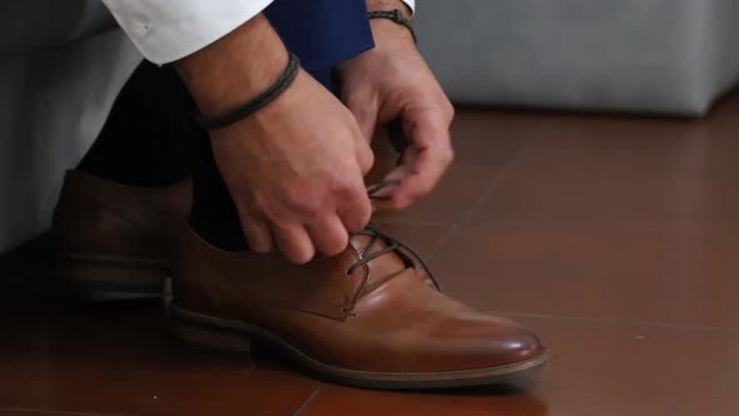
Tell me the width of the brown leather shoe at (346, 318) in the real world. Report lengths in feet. 0.4 ft
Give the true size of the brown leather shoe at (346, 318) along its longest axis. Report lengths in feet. 0.9 ft
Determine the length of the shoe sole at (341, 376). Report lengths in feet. 0.9 ft
